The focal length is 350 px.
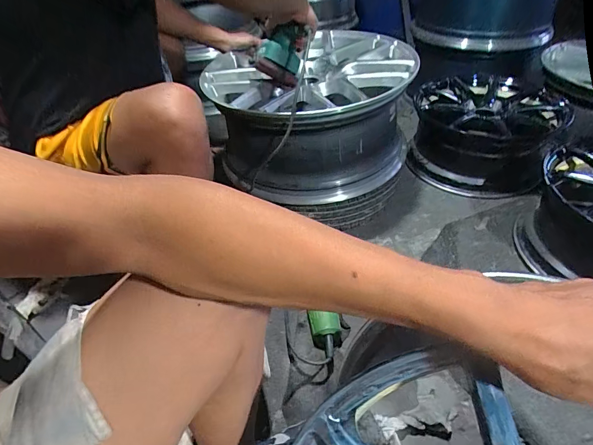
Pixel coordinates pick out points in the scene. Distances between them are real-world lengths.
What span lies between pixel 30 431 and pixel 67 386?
38 millimetres

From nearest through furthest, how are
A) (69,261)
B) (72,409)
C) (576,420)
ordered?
1. (69,261)
2. (72,409)
3. (576,420)

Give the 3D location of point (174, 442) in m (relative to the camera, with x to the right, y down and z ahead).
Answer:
(-0.108, 0.194, 0.308)

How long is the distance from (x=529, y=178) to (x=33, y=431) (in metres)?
1.191

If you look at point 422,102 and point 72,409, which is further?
point 422,102

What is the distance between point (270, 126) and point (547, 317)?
66.2cm

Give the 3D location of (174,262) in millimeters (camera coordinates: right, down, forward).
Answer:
(-79, 26, 227)

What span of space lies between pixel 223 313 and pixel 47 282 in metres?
0.809

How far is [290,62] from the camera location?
0.788m

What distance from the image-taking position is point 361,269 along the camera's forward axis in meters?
0.210

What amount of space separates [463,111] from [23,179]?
1.107 metres

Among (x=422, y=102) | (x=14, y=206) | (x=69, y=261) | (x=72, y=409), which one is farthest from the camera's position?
(x=422, y=102)

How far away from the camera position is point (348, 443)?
0.287 m

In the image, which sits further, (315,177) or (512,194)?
(512,194)

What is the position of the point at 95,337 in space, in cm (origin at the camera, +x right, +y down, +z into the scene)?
(-16.4, 9.4, 28.5)

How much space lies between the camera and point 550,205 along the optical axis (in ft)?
2.755

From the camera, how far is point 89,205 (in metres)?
0.199

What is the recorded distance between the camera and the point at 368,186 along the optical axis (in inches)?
34.67

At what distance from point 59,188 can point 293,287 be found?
0.144 meters

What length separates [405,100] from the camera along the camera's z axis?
4.585ft

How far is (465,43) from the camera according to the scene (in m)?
1.301

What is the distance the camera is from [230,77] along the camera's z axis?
907 mm

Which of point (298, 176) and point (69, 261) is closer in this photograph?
point (69, 261)
